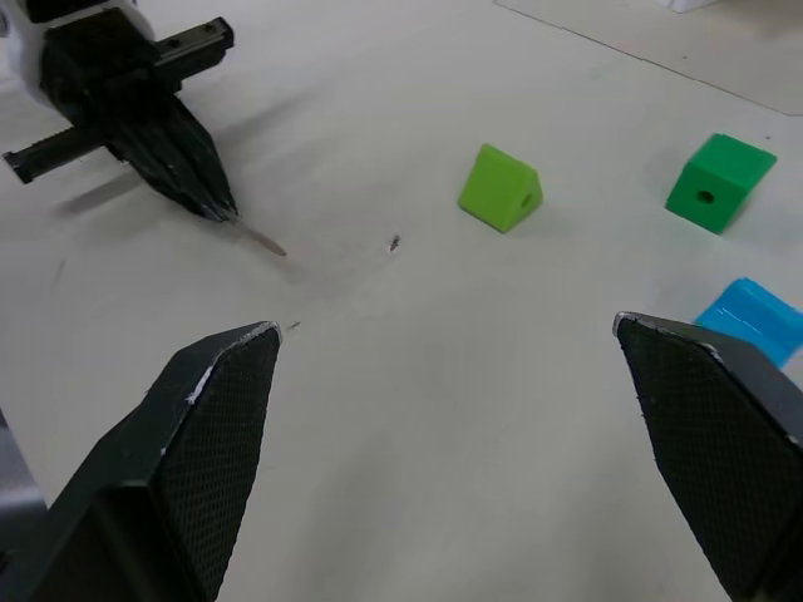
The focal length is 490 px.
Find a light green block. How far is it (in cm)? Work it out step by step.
Position in the image: (501, 188)
Endpoints: (469, 174), (534, 209)
Apparent span = sqrt((534 - 469)^2 + (209 - 174)^2) = 74 px
Physical span: about 3.5 cm
Distance from the camera = focal length * physical span / apparent span = 490 * 3.5 / 74 = 23.2 cm
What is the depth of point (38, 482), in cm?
16.8
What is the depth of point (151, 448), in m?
0.058
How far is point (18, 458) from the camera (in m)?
0.174
